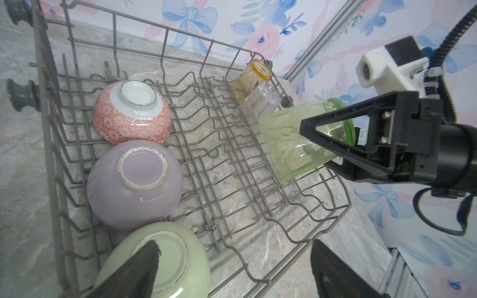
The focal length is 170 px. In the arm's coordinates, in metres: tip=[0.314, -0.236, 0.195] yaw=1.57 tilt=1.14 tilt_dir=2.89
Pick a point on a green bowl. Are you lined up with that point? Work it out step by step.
Green bowl: pixel (168, 257)
Spot straight below the gripper: (186, 262)
Error right in the image ≈ -0.017 m
Error up in the image ≈ 0.003 m
Image right, in the arm's axes = (cos(yaw), sin(yaw)) = (cos(1.57), sin(1.57)) = (0.001, 1.000)
Image up, in the arm's axes = (-sin(yaw), cos(yaw)) = (-1.000, 0.001)
Move = error right × image right + error up × image up = -0.017 × (0.001, 1.000) + 0.003 × (-1.000, 0.001) = (-0.003, -0.017) m
Goal = tip + move = (0.314, -0.236) + (-0.003, -0.017) = (0.311, -0.253) m
Distance to move = √((-0.003)² + (-0.017)²) = 0.017 m
Lined up (within 0.02 m)? 0.017 < 0.02, so yes
